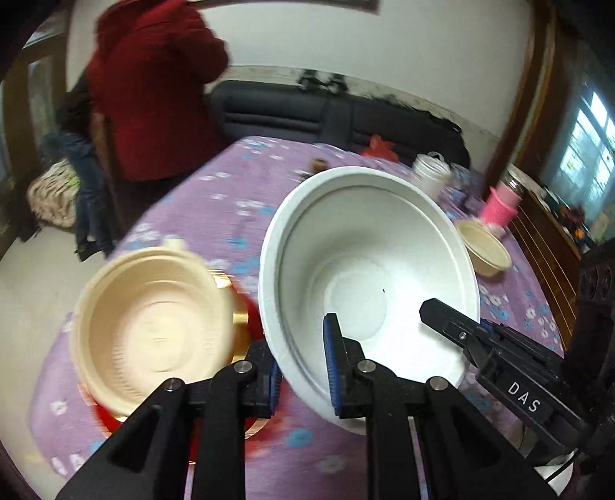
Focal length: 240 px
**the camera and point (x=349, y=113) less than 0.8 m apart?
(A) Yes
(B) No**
(B)

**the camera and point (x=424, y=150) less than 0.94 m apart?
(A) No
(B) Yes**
(A)

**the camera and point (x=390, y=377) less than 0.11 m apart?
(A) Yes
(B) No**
(A)

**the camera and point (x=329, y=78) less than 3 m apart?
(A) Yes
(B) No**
(A)

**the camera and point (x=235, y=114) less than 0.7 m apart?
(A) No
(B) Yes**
(A)

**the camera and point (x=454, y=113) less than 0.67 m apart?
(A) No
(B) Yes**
(A)

